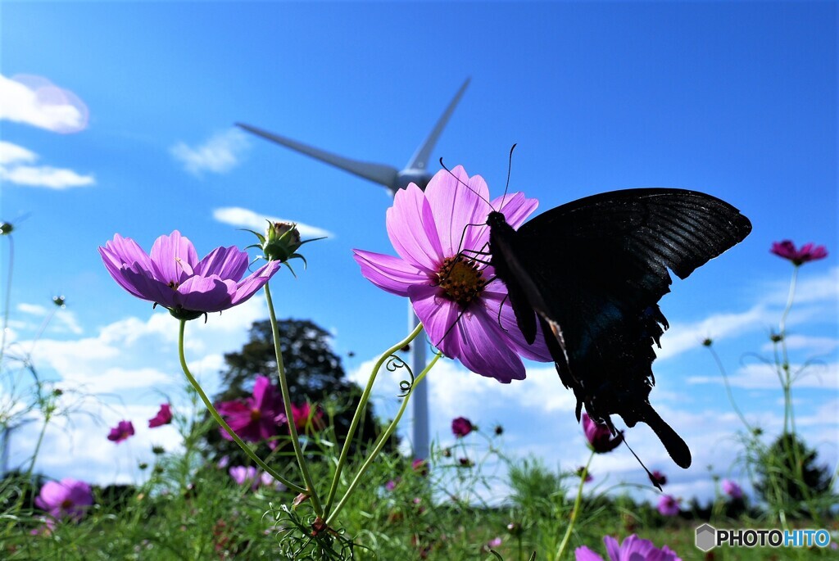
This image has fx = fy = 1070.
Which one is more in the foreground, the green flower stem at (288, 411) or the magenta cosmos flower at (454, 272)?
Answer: The green flower stem.
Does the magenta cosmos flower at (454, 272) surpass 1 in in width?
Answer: Yes.
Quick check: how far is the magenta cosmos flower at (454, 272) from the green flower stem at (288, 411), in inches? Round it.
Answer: About 3 in.
